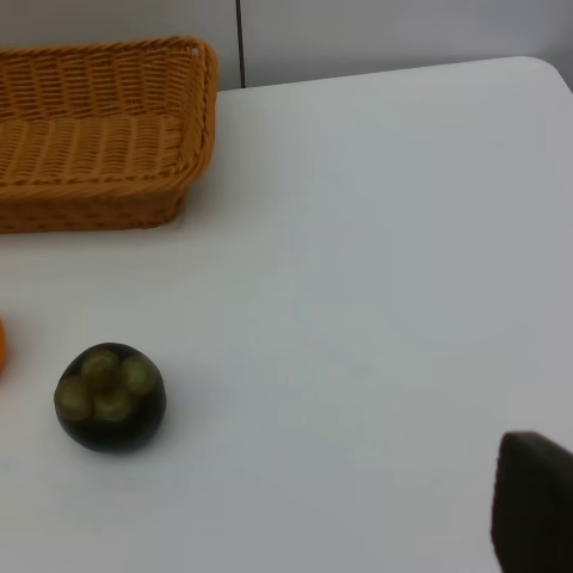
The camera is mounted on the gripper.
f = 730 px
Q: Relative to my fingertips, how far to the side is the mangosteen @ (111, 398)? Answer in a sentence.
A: It's 4.4 cm left.
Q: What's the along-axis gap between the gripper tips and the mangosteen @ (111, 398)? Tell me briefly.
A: 23.5 cm in the pointing direction.
